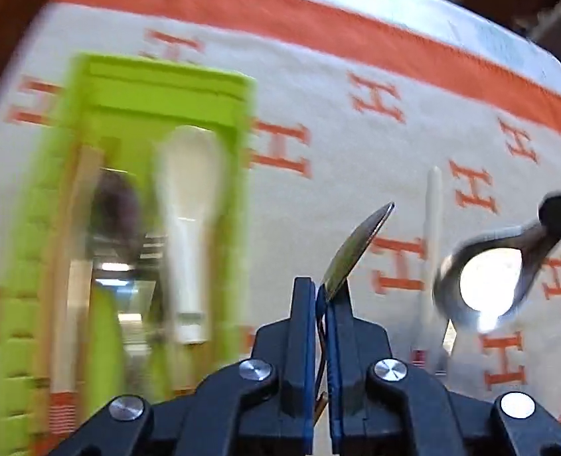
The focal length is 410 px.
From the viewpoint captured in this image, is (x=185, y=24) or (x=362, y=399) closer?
(x=362, y=399)

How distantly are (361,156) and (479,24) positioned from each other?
0.342 metres

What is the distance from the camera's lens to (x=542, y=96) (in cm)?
42.4

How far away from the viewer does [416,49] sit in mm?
379

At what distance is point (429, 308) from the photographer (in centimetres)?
27.0

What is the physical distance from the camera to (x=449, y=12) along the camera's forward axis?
44.4 centimetres

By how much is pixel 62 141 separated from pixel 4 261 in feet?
0.266

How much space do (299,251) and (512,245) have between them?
0.433 ft

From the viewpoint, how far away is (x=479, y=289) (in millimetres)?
176

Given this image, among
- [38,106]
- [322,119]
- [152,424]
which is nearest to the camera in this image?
[152,424]

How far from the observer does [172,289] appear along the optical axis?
21.8 cm

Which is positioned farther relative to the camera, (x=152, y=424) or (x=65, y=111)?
(x=65, y=111)

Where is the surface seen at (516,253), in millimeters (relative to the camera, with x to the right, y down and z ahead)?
(111, 14, 171)

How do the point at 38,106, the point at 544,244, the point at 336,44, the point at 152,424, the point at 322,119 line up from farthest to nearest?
the point at 336,44 → the point at 322,119 → the point at 38,106 → the point at 544,244 → the point at 152,424

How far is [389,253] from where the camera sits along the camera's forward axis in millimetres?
278

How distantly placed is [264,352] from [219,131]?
205mm

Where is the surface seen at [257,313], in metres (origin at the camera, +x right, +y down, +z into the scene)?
(-0.014, 0.051, 0.239)

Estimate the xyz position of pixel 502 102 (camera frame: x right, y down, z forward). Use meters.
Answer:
(0.245, -0.135, 0.388)

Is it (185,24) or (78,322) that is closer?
(78,322)

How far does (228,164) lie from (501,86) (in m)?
0.349

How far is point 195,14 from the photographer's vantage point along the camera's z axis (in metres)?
0.314

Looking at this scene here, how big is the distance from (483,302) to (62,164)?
24.3 centimetres

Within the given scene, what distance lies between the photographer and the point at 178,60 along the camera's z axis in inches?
11.47
